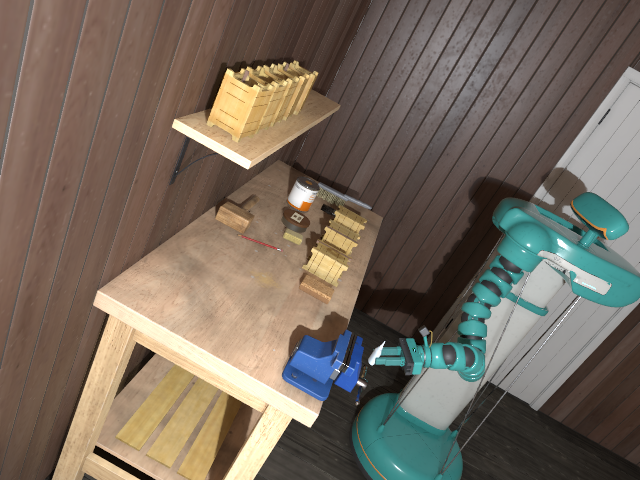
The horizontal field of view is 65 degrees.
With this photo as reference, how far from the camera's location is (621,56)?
2.576 m

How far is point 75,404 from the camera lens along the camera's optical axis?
1.543 m

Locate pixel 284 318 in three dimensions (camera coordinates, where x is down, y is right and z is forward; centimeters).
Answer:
(23.1, -10.4, 146.4)

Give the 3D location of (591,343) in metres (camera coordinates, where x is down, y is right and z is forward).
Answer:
(0.656, 1.721, 3.160)

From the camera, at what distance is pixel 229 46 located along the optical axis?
3.950 feet

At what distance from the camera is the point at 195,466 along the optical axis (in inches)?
64.95

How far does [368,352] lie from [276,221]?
1.440 m

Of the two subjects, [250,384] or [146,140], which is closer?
[146,140]

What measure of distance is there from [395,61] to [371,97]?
0.780ft

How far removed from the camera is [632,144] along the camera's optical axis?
2713 millimetres

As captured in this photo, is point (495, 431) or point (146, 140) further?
point (495, 431)

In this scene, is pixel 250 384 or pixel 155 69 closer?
pixel 155 69

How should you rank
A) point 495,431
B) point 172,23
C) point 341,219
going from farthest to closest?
point 495,431
point 341,219
point 172,23

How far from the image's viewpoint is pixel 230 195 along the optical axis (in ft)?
6.482

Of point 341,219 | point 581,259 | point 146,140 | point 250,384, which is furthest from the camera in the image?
point 341,219

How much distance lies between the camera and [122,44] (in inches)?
31.26

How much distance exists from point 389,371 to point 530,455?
96.4 cm

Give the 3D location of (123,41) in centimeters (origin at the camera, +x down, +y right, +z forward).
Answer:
(-31.6, -31.2, 79.2)

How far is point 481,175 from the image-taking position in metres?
2.947

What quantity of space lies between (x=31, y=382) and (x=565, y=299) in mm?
2944

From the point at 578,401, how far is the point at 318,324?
2.648 meters

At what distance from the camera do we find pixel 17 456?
1306mm

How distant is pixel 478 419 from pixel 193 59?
9.036 feet
